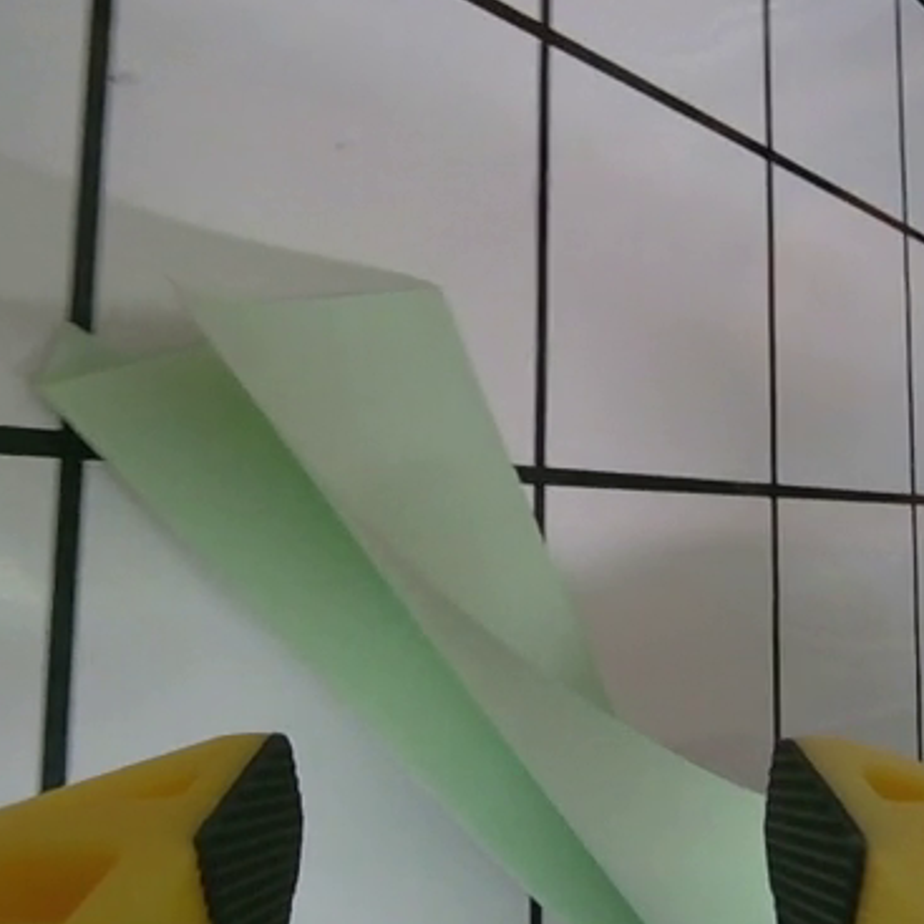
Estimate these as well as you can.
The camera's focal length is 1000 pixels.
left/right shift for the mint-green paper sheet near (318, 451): 3.7 centimeters to the left
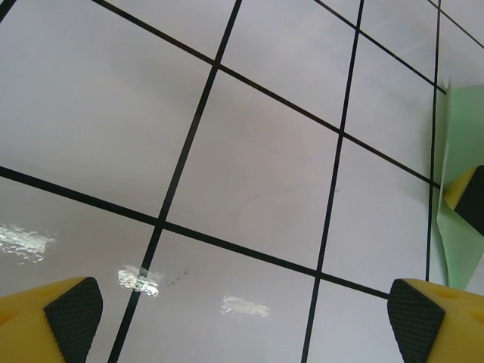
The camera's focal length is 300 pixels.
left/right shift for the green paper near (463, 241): 18.0 centimeters to the right
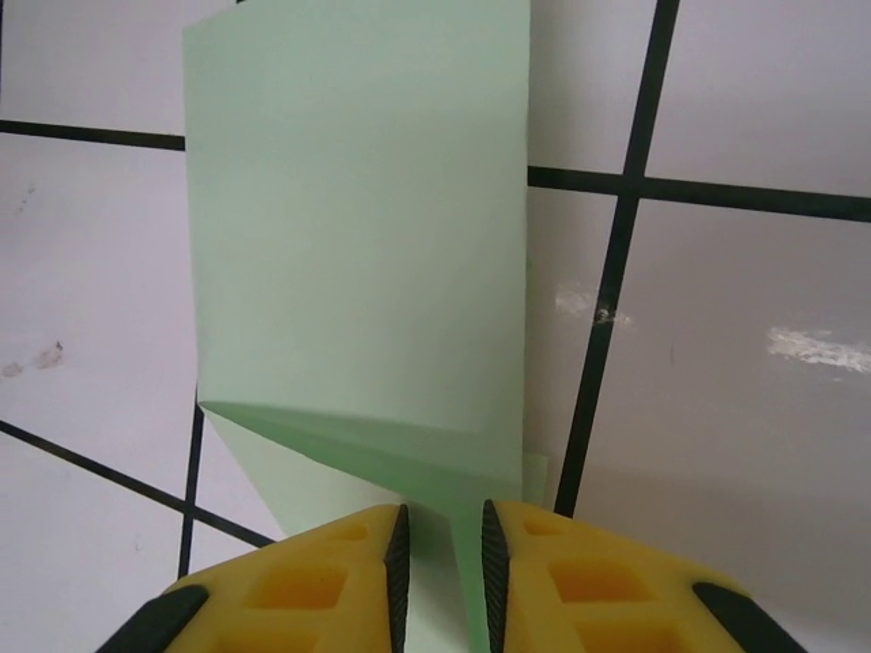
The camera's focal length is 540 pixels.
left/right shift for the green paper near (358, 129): 1.9 centimeters to the left
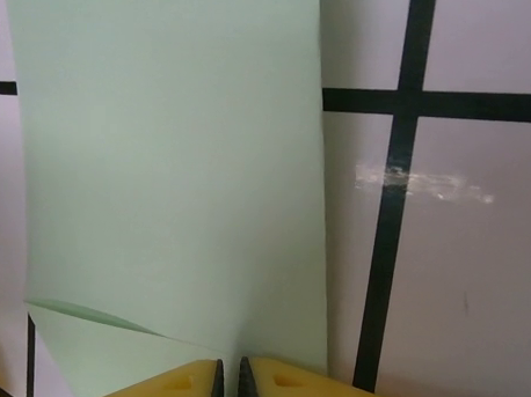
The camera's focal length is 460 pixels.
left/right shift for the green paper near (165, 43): 1.5 centimeters to the left
